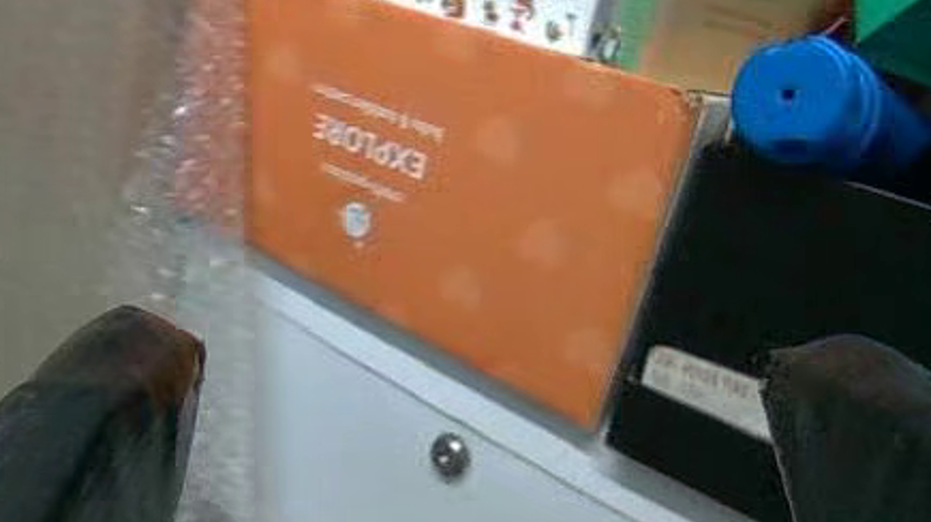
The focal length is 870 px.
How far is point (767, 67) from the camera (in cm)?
27.2
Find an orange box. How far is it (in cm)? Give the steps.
Pixel: (459, 225)
Edge pixels: (390, 321), (478, 30)
Size in the image = sqrt((478 - 390)**2 + (321 - 30)**2) = 304 px
Real size ~ 13.6 cm
Distance from the camera = focal length * real size / size in the image = 870 * 13.6 / 304 = 38.9 cm
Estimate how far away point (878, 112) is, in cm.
26.3
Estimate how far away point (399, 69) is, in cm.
37.9
